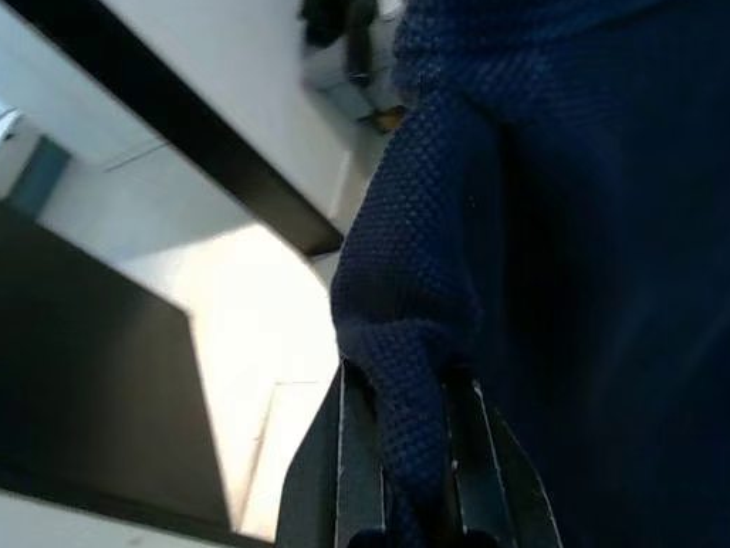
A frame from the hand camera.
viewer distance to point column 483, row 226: 0.089 m
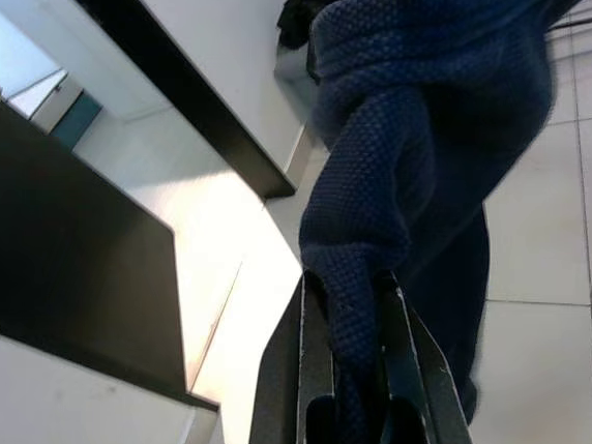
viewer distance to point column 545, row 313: 0.884 m
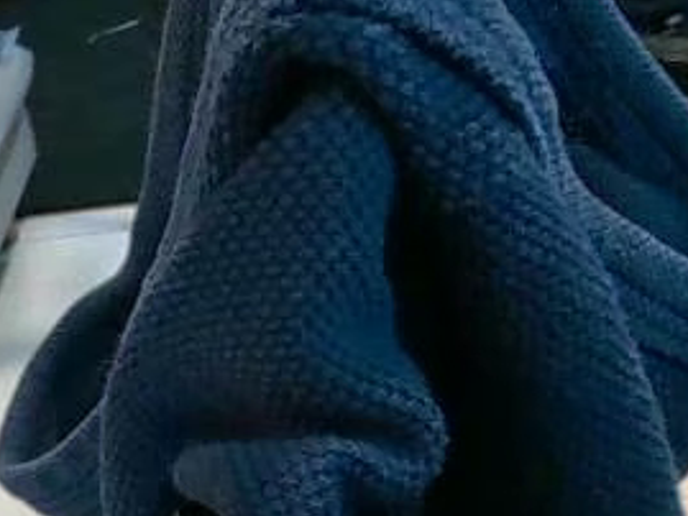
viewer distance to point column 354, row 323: 0.082 m
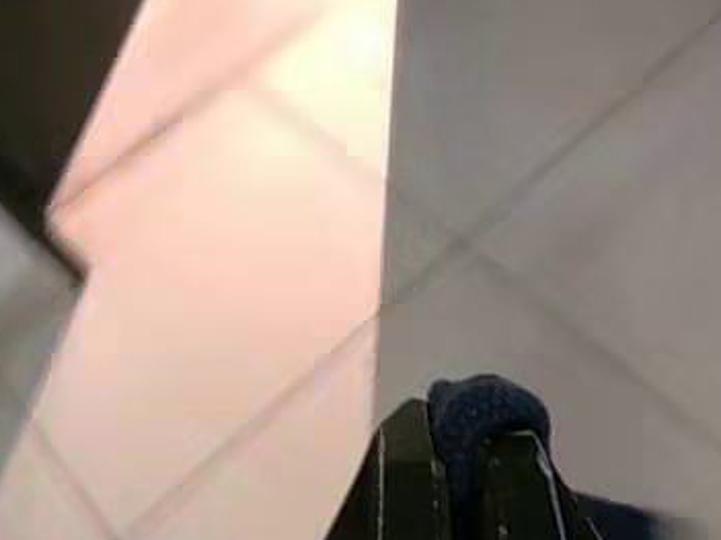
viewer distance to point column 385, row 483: 0.080 m
